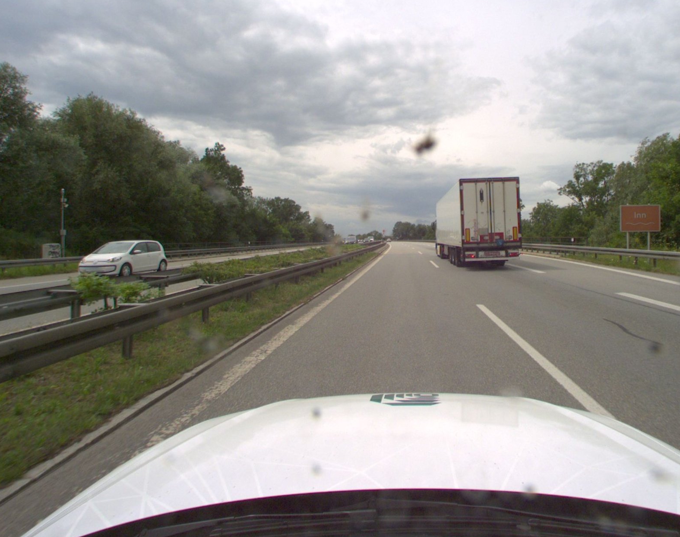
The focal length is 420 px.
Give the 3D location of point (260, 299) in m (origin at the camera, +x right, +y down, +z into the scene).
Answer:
(-1.66, 0.65, 9.66)

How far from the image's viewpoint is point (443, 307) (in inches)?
369

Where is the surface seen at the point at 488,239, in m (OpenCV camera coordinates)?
(6.11, -1.15, 16.30)

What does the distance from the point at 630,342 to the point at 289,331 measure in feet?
17.8

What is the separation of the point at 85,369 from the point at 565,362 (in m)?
5.52

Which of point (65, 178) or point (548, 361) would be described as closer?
point (548, 361)

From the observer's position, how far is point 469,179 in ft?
53.2

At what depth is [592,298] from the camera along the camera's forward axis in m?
9.41

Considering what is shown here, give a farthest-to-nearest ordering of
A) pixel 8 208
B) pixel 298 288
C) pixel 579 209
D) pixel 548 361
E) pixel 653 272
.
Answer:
pixel 579 209 → pixel 8 208 → pixel 653 272 → pixel 298 288 → pixel 548 361

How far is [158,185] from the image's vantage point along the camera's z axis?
38.1 metres

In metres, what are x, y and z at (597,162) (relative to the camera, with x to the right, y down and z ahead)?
(46.91, -18.78, 68.93)

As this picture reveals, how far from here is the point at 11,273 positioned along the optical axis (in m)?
20.7

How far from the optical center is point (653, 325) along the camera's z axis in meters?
6.53

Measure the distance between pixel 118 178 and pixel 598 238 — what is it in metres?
47.1

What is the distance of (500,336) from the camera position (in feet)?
20.9

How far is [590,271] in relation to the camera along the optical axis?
624 inches

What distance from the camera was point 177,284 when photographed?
31.1ft

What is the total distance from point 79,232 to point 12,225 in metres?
5.78

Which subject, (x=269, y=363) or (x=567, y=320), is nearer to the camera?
(x=269, y=363)

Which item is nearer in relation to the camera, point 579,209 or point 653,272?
point 653,272

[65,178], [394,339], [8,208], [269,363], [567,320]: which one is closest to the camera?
[269,363]

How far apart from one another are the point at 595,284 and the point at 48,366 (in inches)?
507

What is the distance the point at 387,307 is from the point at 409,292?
2768 millimetres
